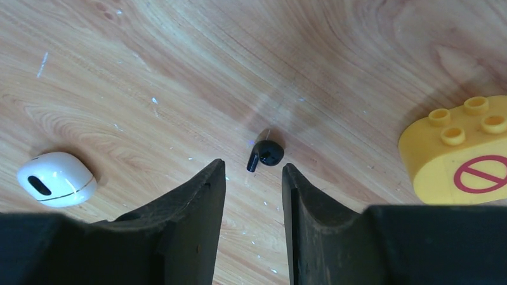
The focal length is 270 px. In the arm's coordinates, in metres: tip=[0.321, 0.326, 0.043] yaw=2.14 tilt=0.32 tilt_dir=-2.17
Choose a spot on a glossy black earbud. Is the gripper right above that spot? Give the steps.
Glossy black earbud: at (267, 151)
Spot straight below the gripper: (258, 141)
Gap right in the picture ~ 0.005 m
Gap up in the picture ~ -0.005 m
Picture right, in the arm's axes = (cos(yaw), sin(yaw)) = (cos(2.14), sin(2.14)) = (-0.539, 0.842)
Picture up, in the arm's axes = (-sin(yaw), cos(yaw)) = (-0.842, -0.539)
Move = gap right * picture right + gap up * picture up = 0.005 * (-0.539, 0.842) + (-0.005) * (-0.842, -0.539) = (0.002, 0.007) m
Goal = tip + move = (0.321, 0.326) + (0.002, 0.007) = (0.323, 0.333) m
Distance to move = sqrt(0.002**2 + 0.007**2) = 0.007 m
Lined up (within 0.02 m)? 0.007 < 0.02, so yes
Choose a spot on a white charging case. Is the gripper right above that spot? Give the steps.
White charging case: at (56, 178)
Spot straight below the gripper: (258, 141)
Gap right in the picture ~ -0.145 m
Gap up in the picture ~ -0.034 m
Picture right, in the arm's axes = (cos(yaw), sin(yaw)) = (cos(2.14), sin(2.14)) = (-0.539, 0.842)
Picture up, in the arm's axes = (-sin(yaw), cos(yaw)) = (-0.842, -0.539)
Move = gap right * picture right + gap up * picture up = -0.145 * (-0.539, 0.842) + (-0.034) * (-0.842, -0.539) = (0.107, -0.104) m
Goal = tip + move = (0.321, 0.326) + (0.107, -0.104) = (0.428, 0.222) m
Distance to move = sqrt(0.107**2 + (-0.104)**2) = 0.149 m
Lined up (within 0.02 m)? 0.149 >= 0.02, so no
